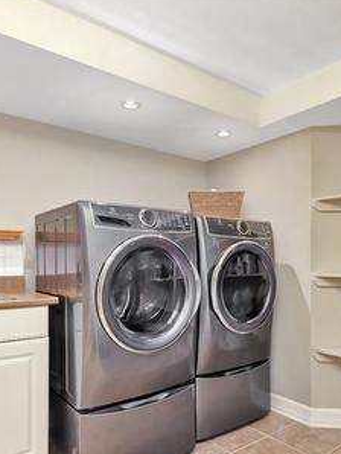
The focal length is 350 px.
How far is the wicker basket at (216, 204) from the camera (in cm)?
236.3
